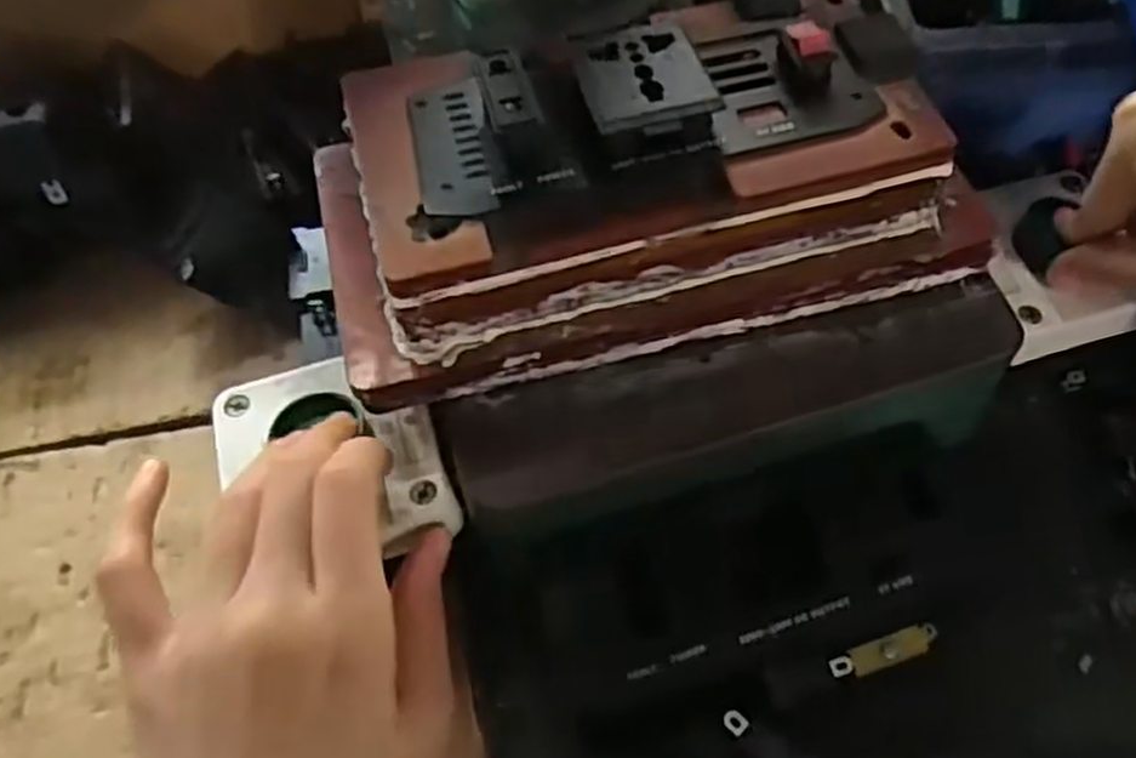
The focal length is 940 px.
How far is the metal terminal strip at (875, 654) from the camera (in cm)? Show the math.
Edge pixels: (830, 672), (937, 632)
Physical size ≈ 3.7 cm
Size in the image = √((937 − 830)² + (672 − 632)²) = 114 px
Depth = focal length × physical size / size in the image = 940 × 3.7 / 114 = 30.5 cm
